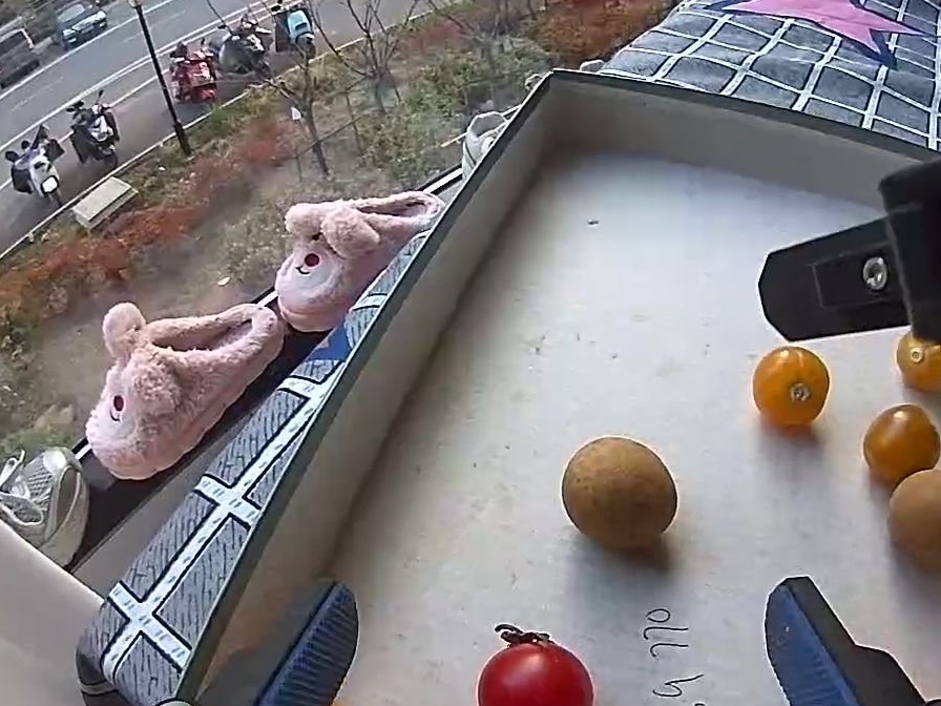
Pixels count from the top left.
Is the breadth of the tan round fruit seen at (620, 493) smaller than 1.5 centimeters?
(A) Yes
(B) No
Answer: B
